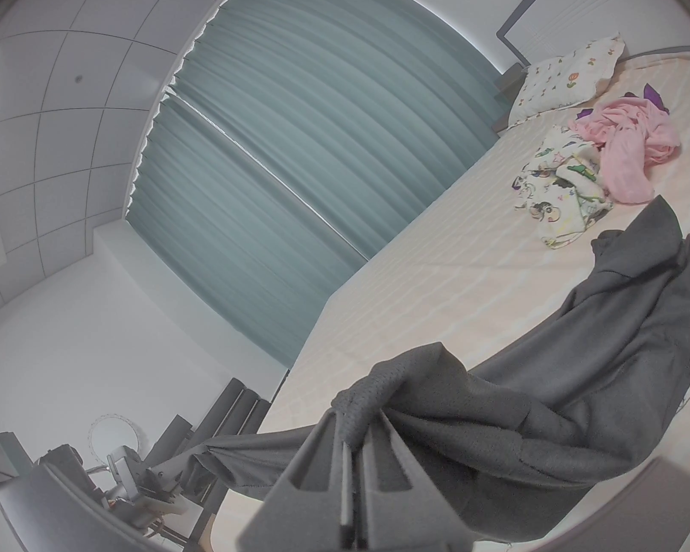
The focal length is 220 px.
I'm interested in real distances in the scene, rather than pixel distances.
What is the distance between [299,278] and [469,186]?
1506mm

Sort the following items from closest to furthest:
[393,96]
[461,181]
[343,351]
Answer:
1. [343,351]
2. [461,181]
3. [393,96]

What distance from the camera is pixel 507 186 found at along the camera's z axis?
534 millimetres

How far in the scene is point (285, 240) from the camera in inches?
71.24

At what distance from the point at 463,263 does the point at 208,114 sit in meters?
2.181

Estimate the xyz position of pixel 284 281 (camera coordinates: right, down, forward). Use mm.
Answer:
(-557, 52, 1987)

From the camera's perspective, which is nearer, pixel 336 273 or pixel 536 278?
pixel 536 278

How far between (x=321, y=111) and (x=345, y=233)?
0.909 m

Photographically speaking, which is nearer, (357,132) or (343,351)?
(343,351)

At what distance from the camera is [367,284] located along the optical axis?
1.002 metres

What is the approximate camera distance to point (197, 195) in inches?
69.66

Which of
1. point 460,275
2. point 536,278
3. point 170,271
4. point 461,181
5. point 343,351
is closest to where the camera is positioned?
point 536,278

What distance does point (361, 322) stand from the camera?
70.8 cm

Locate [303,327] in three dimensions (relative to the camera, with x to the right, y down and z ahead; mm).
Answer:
(-418, 515, 2178)

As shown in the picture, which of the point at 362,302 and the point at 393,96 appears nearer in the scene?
the point at 362,302

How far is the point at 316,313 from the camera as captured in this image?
2.070m

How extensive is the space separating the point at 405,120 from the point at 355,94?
1.264 feet

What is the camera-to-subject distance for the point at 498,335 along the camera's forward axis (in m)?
0.256

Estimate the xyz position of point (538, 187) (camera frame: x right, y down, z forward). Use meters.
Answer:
(0.370, -0.177, 0.327)

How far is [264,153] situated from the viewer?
5.039ft

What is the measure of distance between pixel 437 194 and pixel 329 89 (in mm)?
1061

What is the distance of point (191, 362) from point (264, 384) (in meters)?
0.807

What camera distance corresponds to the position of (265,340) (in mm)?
2346
